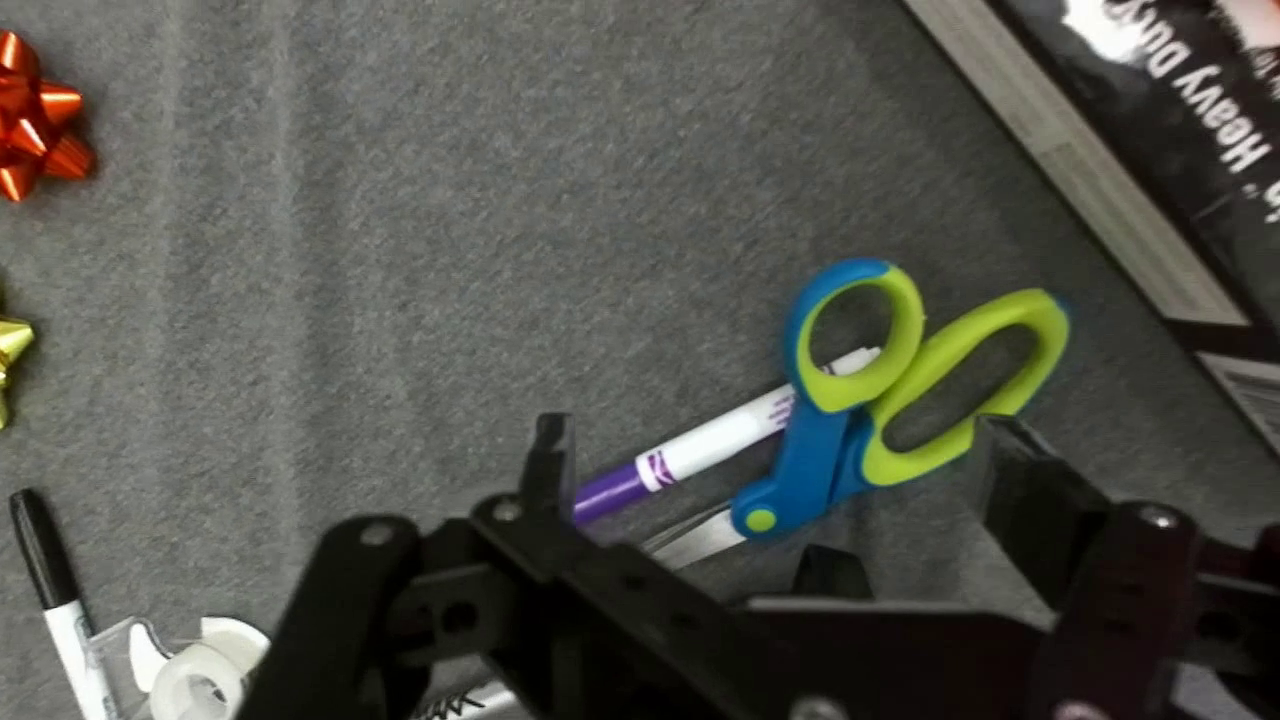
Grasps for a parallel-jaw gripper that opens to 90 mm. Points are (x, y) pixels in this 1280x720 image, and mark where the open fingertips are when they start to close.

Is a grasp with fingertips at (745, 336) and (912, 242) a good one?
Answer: Yes

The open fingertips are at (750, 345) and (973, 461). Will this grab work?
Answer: Yes

